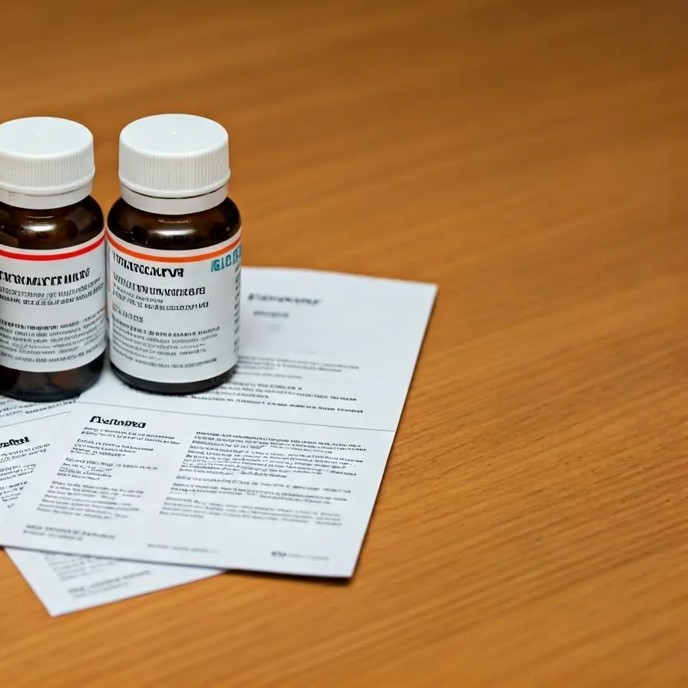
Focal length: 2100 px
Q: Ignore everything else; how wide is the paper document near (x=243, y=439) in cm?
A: Around 11.0 cm across.
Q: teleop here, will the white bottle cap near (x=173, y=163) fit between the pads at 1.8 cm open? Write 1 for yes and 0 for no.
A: 0
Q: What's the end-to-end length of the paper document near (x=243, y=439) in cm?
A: 16.8 cm, roughly.
